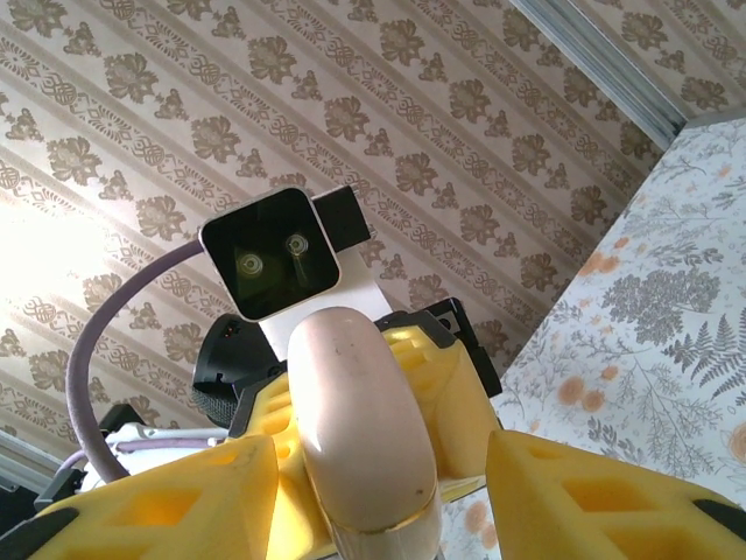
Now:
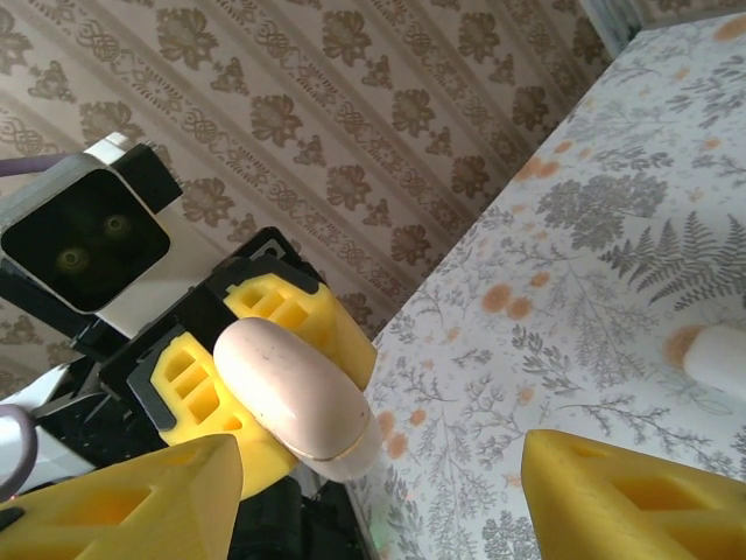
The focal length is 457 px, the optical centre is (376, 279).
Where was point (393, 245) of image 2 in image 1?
hidden
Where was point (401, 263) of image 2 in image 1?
hidden
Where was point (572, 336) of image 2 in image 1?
[643, 429]
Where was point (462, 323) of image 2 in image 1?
[541, 415]
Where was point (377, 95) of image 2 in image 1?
[445, 214]
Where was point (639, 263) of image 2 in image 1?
[699, 357]
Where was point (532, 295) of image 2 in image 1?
[603, 388]
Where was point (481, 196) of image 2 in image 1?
[552, 288]
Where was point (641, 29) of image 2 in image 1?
[685, 126]
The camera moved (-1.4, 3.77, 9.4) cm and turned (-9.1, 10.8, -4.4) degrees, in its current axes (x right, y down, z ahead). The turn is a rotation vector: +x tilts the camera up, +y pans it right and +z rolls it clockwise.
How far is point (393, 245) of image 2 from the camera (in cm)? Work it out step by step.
In image 1: hidden, so can't triangulate
Estimated depth ≈ 71.3 cm
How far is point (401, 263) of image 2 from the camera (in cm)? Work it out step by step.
In image 1: hidden, so can't triangulate
Estimated depth ≈ 72.7 cm
